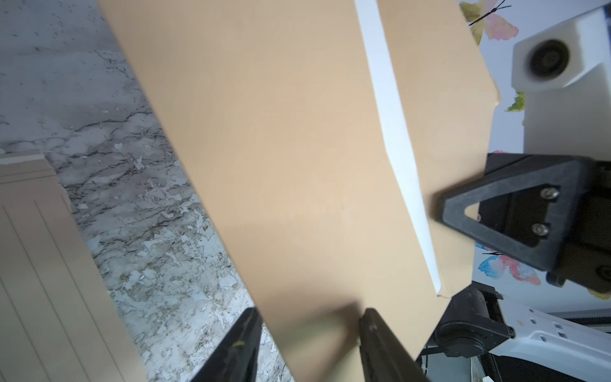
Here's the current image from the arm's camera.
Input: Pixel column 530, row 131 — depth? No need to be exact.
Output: It's about 14 cm away.
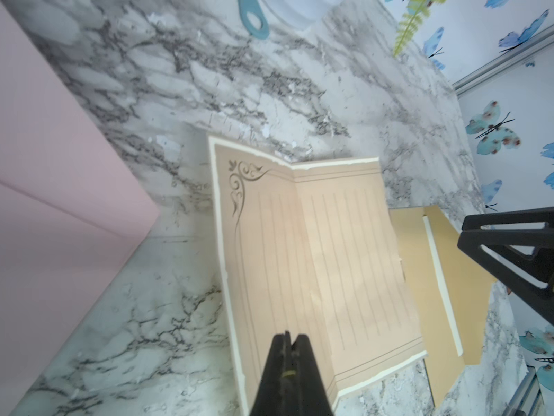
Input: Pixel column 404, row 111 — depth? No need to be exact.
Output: It's about 38 cm away.
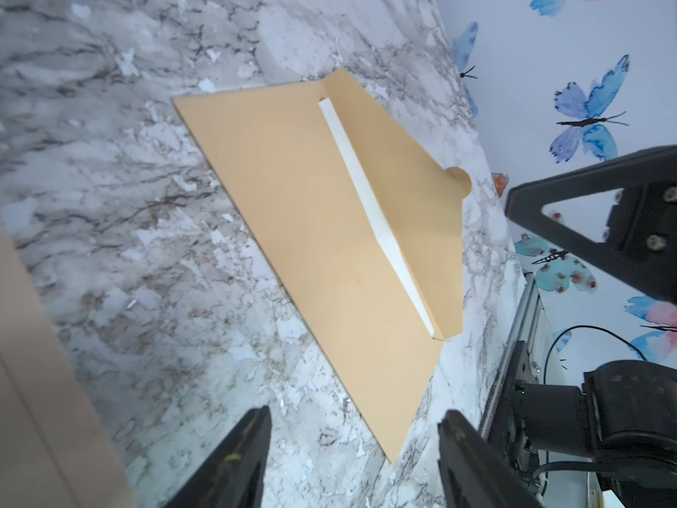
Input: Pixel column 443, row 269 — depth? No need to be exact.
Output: It's about 25 cm away.
